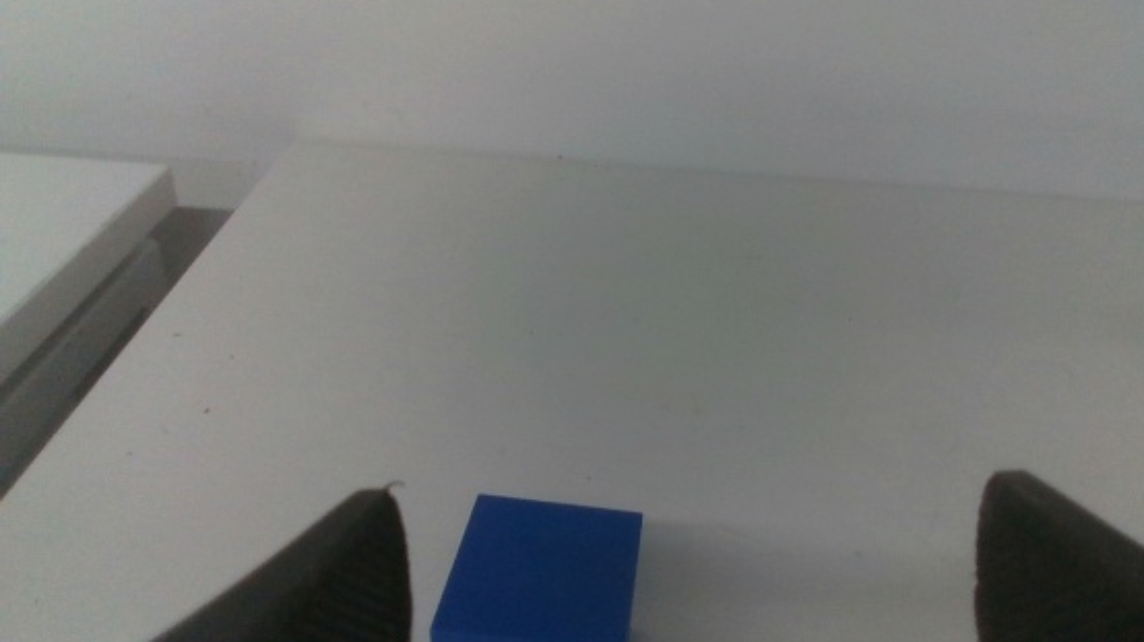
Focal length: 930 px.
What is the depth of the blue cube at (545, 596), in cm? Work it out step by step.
True span ≈ 5.0 cm
Opposite edges: (447, 585), (629, 607)
Span in pixels = √((629 - 447)² + (607 - 585)²) = 183 px
Distance = focal length · true span / span in pixels = 930 · 5.0 / 183 = 25.4 cm
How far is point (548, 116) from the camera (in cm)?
60.6
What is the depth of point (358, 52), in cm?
58.5
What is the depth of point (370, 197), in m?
0.56
